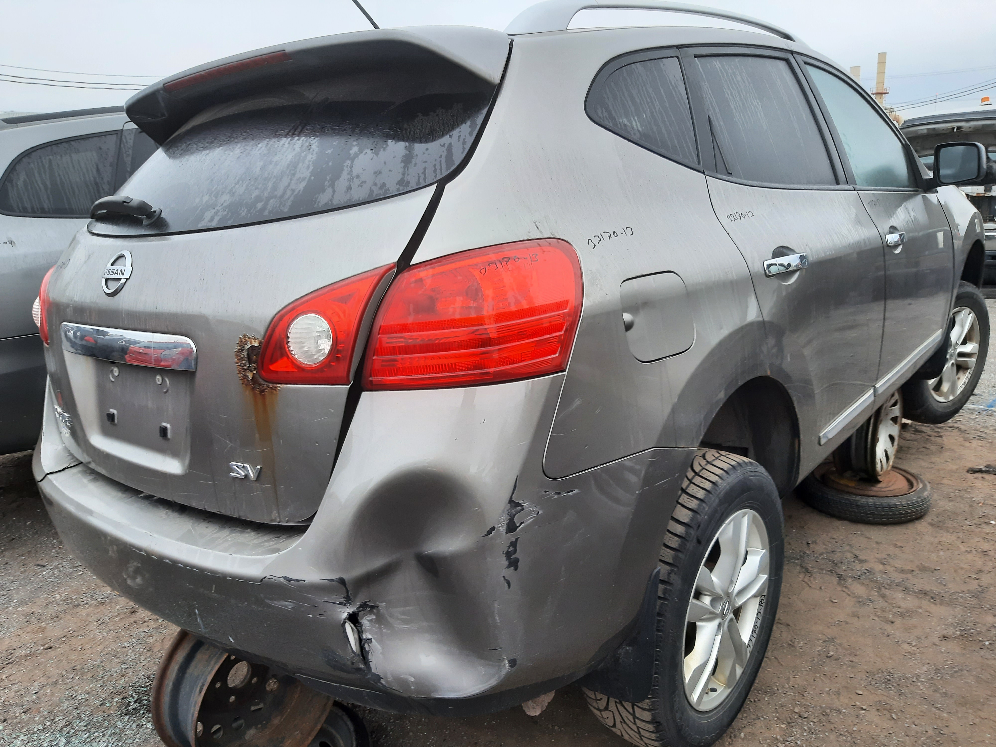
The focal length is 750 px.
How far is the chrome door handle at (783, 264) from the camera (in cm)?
169.6
